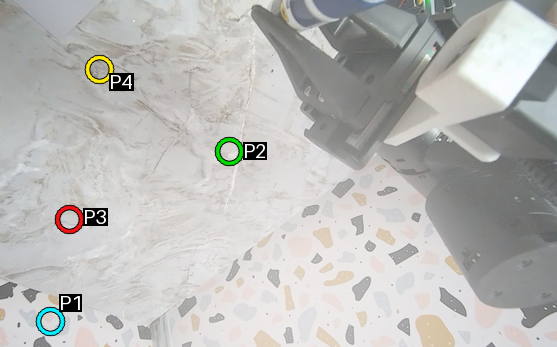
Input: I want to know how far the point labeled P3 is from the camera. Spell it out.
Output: forty-four centimetres
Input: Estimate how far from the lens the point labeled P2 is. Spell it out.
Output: fifty centimetres
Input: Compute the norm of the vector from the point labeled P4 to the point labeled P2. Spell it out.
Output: twenty-three centimetres
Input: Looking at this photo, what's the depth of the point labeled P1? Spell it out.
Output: fifty-two centimetres
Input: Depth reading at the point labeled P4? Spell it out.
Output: thirty-three centimetres
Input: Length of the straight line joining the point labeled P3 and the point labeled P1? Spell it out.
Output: twenty-two centimetres
